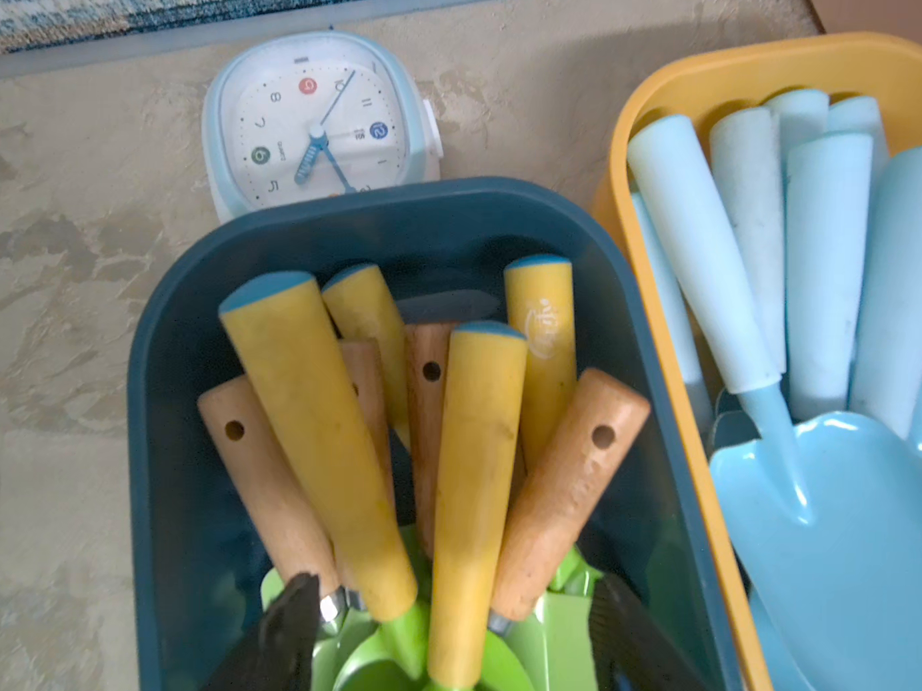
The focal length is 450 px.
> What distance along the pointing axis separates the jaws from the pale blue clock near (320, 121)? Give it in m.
0.144 meters.
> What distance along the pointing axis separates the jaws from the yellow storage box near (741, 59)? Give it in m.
0.139 meters.
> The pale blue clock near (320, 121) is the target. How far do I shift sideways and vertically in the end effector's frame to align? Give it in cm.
Left 5.9 centimeters and up 8.1 centimeters.
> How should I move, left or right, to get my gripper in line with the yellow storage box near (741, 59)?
Right.
